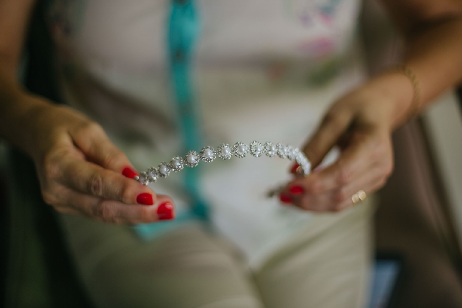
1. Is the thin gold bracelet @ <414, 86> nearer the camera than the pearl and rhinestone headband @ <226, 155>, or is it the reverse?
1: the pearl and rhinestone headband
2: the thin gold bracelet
1: the pearl and rhinestone headband
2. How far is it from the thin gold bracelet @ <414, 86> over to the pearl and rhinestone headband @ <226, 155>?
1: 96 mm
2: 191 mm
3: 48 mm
2: 191 mm
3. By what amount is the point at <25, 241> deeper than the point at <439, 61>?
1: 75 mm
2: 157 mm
1: 75 mm
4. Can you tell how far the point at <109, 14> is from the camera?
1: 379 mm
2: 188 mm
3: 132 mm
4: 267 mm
1: 379 mm
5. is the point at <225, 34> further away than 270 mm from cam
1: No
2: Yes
2: Yes
